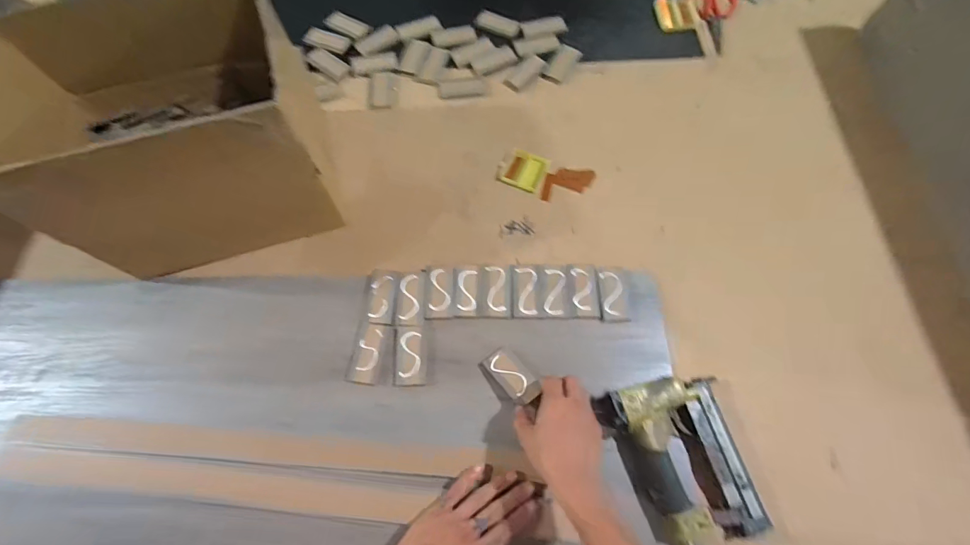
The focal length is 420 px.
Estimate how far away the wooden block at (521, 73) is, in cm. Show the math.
Edge pixels: (539, 57), (511, 89)
Physical size ~ 7.9 cm
Size in the image = sqrt((539 - 511)**2 + (89 - 57)**2) = 43 px
Distance from the camera = focal length * physical size / size in the image = 420 * 7.9 / 43 = 77.2 cm
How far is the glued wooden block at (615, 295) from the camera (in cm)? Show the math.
Edge pixels: (610, 268), (616, 322)
Physical size ~ 7.7 cm
Size in the image = sqrt((616 - 610)**2 + (322 - 268)**2) = 54 px
Distance from the camera = focal length * physical size / size in the image = 420 * 7.7 / 54 = 59.9 cm
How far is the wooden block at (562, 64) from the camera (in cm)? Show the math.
Edge pixels: (573, 47), (551, 82)
Physical size ~ 7.7 cm
Size in the image = sqrt((573 - 551)**2 + (82 - 47)**2) = 41 px
Distance from the camera = focal length * physical size / size in the image = 420 * 7.7 / 41 = 78.9 cm
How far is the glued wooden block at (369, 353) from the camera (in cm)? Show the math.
Edge pixels: (379, 324), (362, 384)
Physical size ~ 8.5 cm
Size in the image = sqrt((379 - 362)**2 + (384 - 324)**2) = 62 px
Distance from the camera = focal length * physical size / size in the image = 420 * 8.5 / 62 = 57.6 cm
